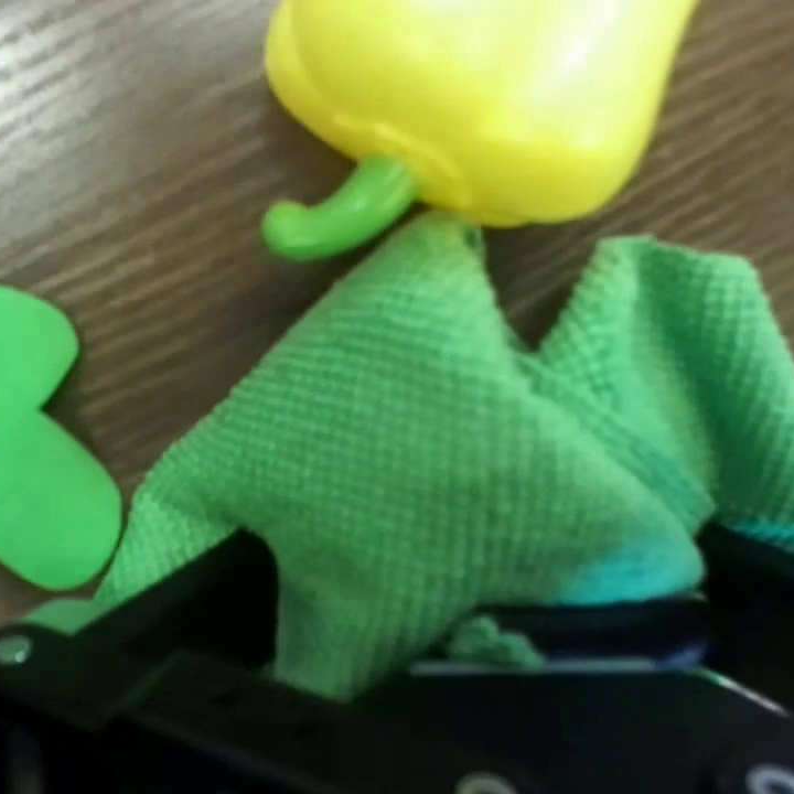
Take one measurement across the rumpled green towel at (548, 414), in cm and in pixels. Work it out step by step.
Real size: about 10.7 cm
Opposite edges: (127, 519), (791, 355)
Size in the image = sqrt((791 - 127)^2 + (519 - 355)^2) = 684 px
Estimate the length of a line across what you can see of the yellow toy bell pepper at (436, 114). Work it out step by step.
Real size: about 5.2 cm
Opposite edges: (290, 114), (657, 114)
Size in the image = 657 - 290 = 367 px
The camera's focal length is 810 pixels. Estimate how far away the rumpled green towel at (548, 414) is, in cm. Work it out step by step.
Depth = focal length * real size / size in the image = 810 * 10.7 / 684 = 12.7 cm
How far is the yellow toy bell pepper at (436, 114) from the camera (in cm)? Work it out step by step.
Depth = focal length * real size / size in the image = 810 * 5.2 / 367 = 11.5 cm
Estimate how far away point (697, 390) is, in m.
0.13
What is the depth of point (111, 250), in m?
0.13
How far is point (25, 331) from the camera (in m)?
0.13
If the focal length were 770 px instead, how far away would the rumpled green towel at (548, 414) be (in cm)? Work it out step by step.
Depth = focal length * real size / size in the image = 770 * 10.7 / 684 = 12.0 cm
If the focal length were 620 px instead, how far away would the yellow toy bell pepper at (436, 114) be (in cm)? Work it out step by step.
Depth = focal length * real size / size in the image = 620 * 5.2 / 367 = 8.8 cm
